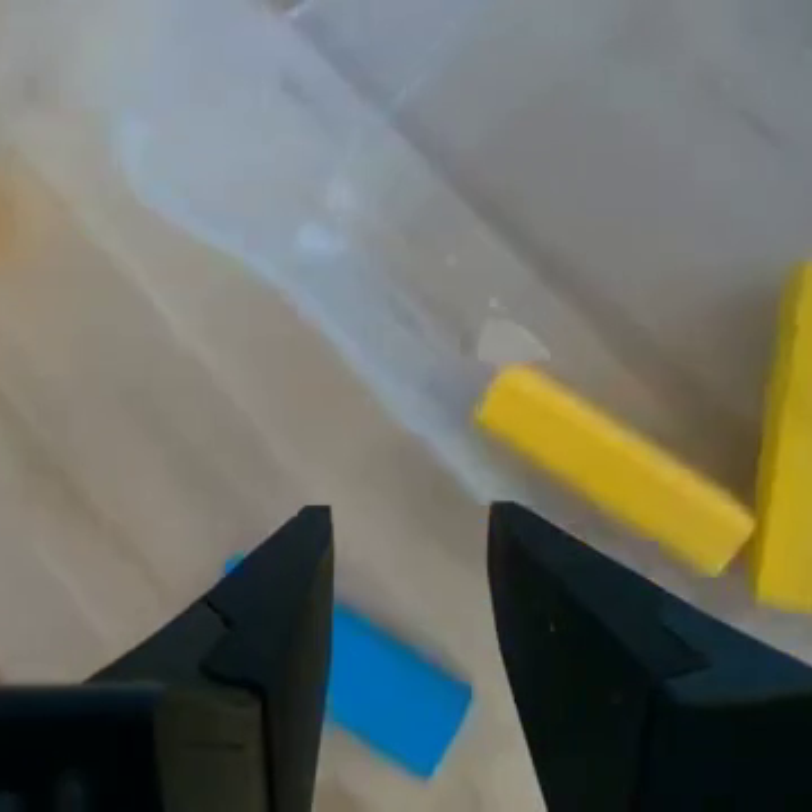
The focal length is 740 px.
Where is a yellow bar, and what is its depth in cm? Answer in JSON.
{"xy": [646, 488], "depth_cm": 15.4}
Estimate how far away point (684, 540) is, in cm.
15.2
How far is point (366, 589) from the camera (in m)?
0.211
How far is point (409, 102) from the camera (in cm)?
19.8
